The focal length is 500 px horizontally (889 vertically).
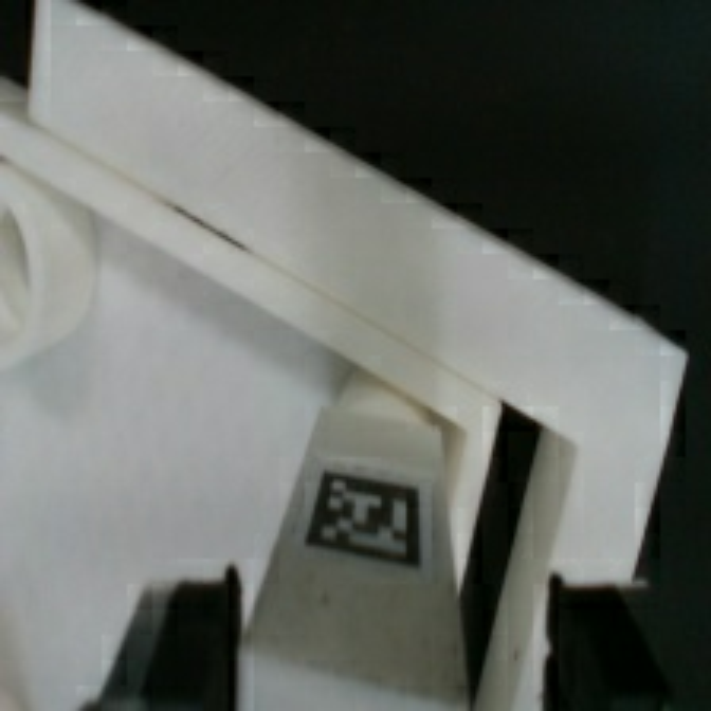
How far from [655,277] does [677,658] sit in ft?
0.224

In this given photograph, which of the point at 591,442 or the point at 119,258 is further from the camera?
the point at 119,258

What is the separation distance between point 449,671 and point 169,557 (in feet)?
0.411

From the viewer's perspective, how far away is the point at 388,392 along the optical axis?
133 millimetres

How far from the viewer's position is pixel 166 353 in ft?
0.527

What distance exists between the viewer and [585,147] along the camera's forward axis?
141mm

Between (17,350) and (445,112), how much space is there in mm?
127

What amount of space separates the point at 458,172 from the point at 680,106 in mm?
60

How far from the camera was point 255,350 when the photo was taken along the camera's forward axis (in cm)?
15.7

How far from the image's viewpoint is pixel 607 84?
139 mm

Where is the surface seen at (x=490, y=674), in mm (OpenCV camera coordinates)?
(40, 56, 154)

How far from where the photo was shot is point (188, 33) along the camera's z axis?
0.493 ft

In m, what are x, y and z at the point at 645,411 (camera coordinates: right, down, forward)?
(0.069, 0.008, 0.123)

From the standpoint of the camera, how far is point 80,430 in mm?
168

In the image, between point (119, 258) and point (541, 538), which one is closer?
point (541, 538)

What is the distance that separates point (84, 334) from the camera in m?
0.163

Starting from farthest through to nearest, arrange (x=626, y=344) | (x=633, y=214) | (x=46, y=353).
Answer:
(x=46, y=353), (x=633, y=214), (x=626, y=344)

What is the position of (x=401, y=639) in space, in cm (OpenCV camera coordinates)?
(0.6, 2.4, 7.4)

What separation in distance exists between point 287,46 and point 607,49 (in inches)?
3.53

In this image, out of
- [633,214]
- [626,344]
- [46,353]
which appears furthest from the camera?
[46,353]

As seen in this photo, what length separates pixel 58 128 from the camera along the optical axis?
0.430ft

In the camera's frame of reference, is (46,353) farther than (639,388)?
Yes

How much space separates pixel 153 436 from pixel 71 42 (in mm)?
70
